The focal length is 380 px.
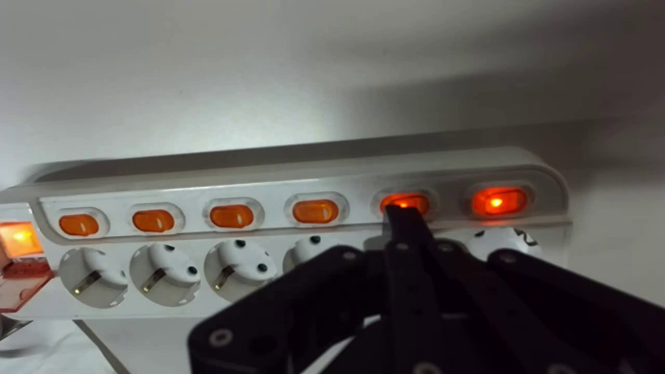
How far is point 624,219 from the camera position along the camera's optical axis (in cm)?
20.4

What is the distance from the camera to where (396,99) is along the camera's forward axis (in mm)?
194

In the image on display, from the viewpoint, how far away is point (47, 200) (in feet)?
0.65

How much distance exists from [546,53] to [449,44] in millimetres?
45

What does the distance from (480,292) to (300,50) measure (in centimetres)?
14.5

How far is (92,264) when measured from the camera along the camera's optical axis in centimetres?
22.5

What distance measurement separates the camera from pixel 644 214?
0.663 ft

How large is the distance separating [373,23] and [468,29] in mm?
45

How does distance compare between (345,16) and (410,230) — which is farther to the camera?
(345,16)

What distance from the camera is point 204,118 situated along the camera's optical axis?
0.21 metres

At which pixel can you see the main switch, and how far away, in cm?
[21, 239], 20.9 cm

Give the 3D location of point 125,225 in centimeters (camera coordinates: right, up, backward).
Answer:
(-10.9, -1.9, -19.8)

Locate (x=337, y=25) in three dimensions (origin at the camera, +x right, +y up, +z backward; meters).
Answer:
(0.002, 0.080, -0.185)

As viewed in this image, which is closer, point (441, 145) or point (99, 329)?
point (441, 145)

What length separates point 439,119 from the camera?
0.20 meters

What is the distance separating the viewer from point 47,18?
19.8 centimetres
